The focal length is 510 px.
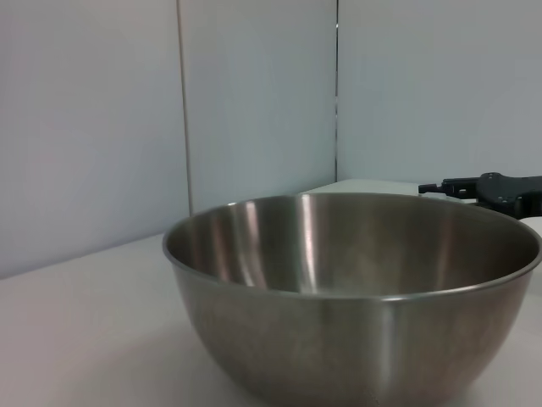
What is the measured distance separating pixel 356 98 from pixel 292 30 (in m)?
0.20

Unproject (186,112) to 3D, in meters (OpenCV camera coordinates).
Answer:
(-0.102, -0.121, 0.672)

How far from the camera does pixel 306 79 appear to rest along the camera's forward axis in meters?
0.87

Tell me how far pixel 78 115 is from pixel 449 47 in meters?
0.60

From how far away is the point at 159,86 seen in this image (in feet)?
2.07

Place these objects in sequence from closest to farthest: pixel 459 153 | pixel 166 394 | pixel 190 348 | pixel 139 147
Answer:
pixel 166 394, pixel 190 348, pixel 139 147, pixel 459 153

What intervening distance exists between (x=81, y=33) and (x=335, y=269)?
0.36 meters

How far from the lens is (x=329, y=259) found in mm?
402

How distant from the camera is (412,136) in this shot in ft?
3.02

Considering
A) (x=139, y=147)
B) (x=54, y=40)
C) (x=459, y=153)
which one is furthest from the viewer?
(x=459, y=153)

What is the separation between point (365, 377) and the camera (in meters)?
0.23

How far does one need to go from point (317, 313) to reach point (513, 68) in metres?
0.73

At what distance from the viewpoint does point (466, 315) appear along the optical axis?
22.2 cm

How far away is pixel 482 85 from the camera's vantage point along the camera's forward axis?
2.724ft

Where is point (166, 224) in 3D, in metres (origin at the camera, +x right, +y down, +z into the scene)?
(-0.131, 0.025, 0.682)

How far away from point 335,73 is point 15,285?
659 millimetres

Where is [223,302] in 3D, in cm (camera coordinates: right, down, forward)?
(-1.9, 4.4, 23.5)

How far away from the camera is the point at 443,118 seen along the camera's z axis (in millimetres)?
879

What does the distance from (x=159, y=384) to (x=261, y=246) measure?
0.409 feet

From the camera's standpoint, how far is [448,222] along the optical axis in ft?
1.19

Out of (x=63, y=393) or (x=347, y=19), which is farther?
(x=347, y=19)

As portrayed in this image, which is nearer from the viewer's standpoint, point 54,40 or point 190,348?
point 190,348

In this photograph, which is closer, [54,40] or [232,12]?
[54,40]
